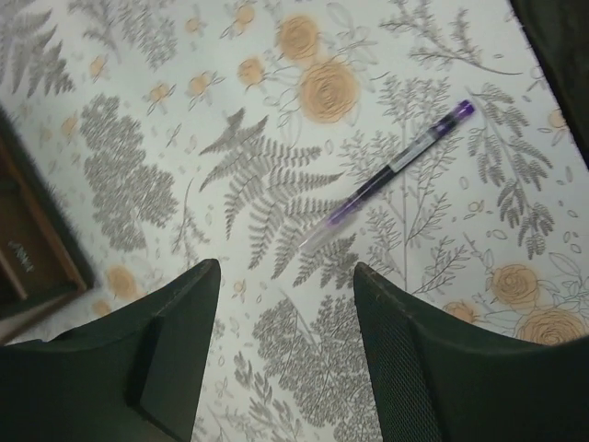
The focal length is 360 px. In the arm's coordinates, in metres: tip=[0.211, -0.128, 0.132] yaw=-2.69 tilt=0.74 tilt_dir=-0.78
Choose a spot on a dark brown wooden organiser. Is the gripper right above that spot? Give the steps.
Dark brown wooden organiser: at (46, 272)
Going straight down, the gripper lands at: (333, 221)
Offset right in the picture ≈ -0.236 m
Offset up in the picture ≈ -0.050 m
Picture right, in the arm's axes = (cos(yaw), sin(yaw)) = (cos(-2.69), sin(-2.69)) = (-0.900, -0.436)
Picture up, in the arm's axes = (-sin(yaw), cos(yaw)) = (0.436, -0.900)
Move = offset right × picture right + offset up × picture up = -0.236 × (-0.900, -0.436) + (-0.050) × (0.436, -0.900) = (0.191, 0.148) m
New position = tip + move = (0.211, -0.128) + (0.191, 0.148) = (0.402, 0.020) m
Distance to move = √(0.191² + 0.148²) = 0.242 m
Lined up (within 0.02 m)? 0.242 ≥ 0.02, so no
